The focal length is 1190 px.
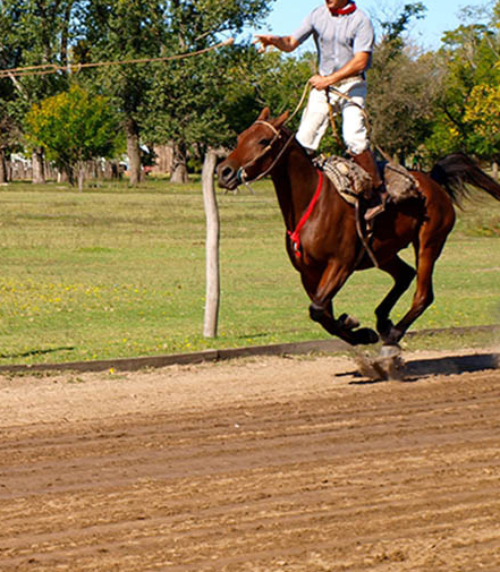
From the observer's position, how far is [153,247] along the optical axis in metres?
34.5

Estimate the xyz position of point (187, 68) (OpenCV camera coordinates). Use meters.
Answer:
(-4.05, -14.18, 77.03)

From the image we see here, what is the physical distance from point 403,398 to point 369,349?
3.35 meters

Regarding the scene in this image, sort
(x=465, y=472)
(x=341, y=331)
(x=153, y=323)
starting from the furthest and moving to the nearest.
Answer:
(x=153, y=323) > (x=341, y=331) > (x=465, y=472)

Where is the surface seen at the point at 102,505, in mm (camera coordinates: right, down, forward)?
(-939, 1399, 7604)

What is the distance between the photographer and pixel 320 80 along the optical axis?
1177 centimetres

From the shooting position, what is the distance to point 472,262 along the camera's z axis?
29.7 metres

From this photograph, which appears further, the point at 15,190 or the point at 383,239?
the point at 15,190

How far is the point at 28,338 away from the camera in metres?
16.4

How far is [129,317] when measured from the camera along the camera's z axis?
18.8 metres

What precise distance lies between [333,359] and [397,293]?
5.75 ft

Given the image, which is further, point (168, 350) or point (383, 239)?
point (168, 350)

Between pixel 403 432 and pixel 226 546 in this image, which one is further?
pixel 403 432

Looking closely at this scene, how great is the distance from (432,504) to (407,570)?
4.46ft

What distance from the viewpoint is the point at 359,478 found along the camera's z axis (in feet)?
27.5

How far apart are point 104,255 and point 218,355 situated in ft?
57.4

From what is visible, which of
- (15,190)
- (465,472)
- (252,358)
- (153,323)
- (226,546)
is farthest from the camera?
(15,190)

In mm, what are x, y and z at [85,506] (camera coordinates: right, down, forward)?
(-1045, 1404, 7588)

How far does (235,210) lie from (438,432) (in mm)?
43710

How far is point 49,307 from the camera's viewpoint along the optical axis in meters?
20.0

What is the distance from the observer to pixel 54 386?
12465 millimetres

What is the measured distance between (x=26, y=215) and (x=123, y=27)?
1451 inches

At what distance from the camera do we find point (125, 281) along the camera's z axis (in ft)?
81.1
